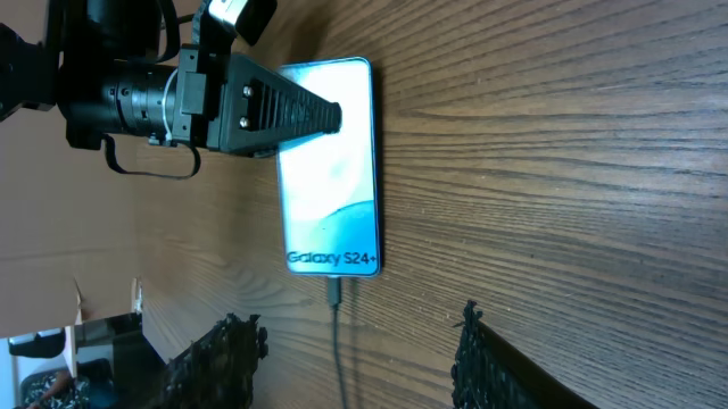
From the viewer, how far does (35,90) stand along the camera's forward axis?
22.7cm

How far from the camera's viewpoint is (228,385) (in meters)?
0.075

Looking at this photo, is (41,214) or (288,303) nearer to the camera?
(288,303)

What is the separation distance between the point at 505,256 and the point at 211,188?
0.416m

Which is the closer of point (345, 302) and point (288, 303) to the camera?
point (345, 302)

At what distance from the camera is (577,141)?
180 millimetres

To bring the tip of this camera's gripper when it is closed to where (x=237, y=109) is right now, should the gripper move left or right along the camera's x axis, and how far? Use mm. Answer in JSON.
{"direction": "left", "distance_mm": 82}

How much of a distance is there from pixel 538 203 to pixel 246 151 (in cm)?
19.5

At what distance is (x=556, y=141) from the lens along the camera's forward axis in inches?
7.32

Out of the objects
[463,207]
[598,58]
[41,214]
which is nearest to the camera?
[598,58]

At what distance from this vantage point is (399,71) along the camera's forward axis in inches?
10.11

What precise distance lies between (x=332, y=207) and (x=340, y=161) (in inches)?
1.35

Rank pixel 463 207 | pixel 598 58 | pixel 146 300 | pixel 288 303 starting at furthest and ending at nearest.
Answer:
pixel 146 300
pixel 288 303
pixel 463 207
pixel 598 58

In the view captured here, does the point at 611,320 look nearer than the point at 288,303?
Yes

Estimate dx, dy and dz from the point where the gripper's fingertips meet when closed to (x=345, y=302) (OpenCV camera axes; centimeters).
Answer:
(-1.3, 4.9, 21.5)

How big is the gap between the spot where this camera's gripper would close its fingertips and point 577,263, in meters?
0.139

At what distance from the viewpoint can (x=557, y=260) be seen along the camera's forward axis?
18.9 centimetres

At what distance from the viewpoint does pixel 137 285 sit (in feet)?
2.710

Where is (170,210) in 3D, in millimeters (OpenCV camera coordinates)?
(-334, 14, 643)

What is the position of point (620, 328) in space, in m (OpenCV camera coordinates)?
(0.121, 0.059, 0.170)

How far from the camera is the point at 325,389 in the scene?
1.100ft

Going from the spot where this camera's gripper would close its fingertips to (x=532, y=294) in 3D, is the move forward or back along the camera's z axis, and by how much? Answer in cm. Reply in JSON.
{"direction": "forward", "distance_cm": 10.4}

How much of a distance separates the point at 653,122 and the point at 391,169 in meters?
0.151

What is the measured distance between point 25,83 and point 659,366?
371 millimetres

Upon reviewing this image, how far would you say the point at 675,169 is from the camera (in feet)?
0.504

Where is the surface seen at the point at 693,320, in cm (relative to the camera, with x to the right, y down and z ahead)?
(13.8, 4.9, 15.2)

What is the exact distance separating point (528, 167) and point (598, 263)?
0.058m
